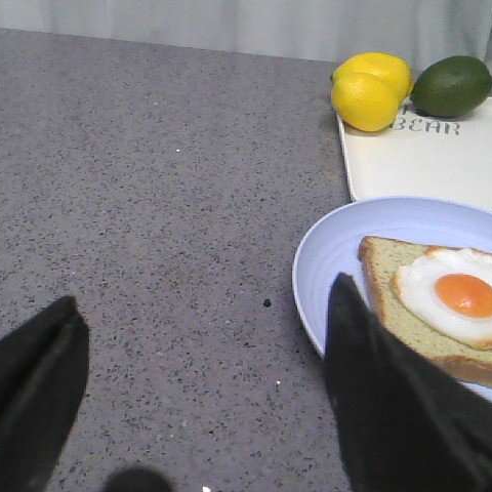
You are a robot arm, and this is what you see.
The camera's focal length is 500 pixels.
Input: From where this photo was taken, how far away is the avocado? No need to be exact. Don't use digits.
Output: fifty-six centimetres
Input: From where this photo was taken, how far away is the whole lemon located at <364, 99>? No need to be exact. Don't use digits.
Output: fifty-two centimetres
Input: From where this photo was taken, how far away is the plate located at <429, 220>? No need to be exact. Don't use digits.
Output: forty-two centimetres
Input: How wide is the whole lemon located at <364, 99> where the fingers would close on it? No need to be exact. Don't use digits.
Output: seven centimetres
